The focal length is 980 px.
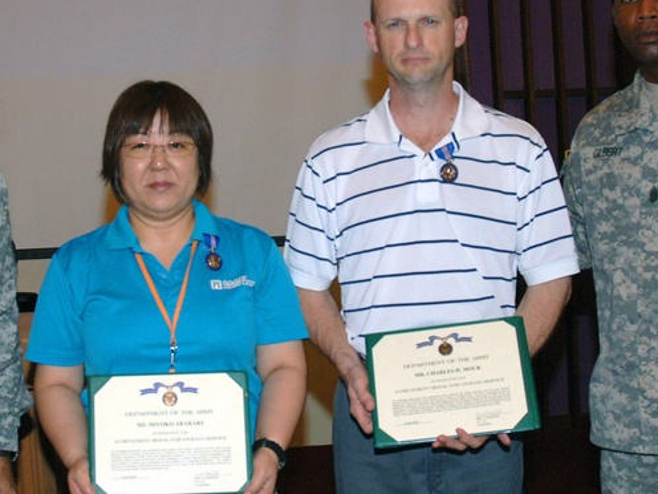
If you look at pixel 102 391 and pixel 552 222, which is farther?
pixel 552 222

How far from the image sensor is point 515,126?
2176mm

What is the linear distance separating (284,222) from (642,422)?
2.79 metres

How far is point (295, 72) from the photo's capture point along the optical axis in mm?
4842

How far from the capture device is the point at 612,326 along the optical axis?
234cm

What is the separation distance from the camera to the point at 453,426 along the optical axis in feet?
6.45

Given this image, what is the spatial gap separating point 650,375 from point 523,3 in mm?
3206

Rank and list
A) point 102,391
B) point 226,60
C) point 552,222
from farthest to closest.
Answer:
1. point 226,60
2. point 552,222
3. point 102,391

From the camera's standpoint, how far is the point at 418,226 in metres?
2.07

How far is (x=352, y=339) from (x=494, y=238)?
14.7 inches

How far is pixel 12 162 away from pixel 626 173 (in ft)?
10.8

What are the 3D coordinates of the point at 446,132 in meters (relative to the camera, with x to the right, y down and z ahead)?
(0.26, -0.25, 2.15)

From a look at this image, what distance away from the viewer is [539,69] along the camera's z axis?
5.26 m

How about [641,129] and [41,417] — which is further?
[641,129]

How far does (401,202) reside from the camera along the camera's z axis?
6.85ft

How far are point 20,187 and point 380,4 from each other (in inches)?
122

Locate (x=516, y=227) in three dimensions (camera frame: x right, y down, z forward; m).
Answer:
(0.41, -0.04, 2.14)

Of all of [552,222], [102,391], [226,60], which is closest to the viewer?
[102,391]

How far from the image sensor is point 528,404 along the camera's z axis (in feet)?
6.45

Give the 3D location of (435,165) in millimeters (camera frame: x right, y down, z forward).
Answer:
(228, -174, 2101)

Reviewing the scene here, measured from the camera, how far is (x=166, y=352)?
6.12 ft

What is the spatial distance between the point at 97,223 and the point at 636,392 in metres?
3.13
